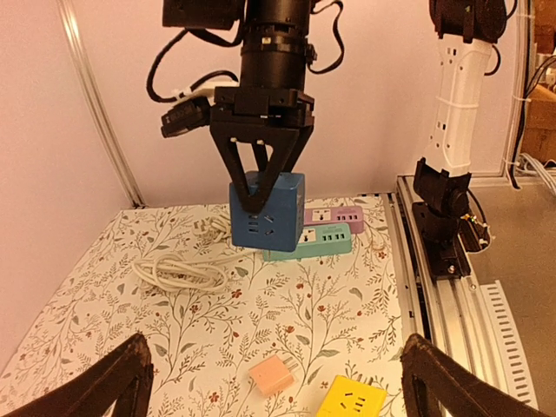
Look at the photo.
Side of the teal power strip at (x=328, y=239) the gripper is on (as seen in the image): left
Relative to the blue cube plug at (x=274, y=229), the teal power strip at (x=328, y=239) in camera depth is farther.
